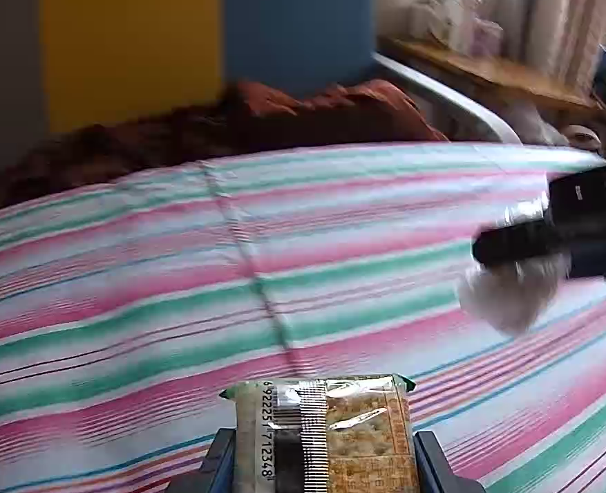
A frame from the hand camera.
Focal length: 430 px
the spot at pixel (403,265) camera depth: 316mm
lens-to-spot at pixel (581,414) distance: 211mm
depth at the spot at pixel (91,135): 565mm
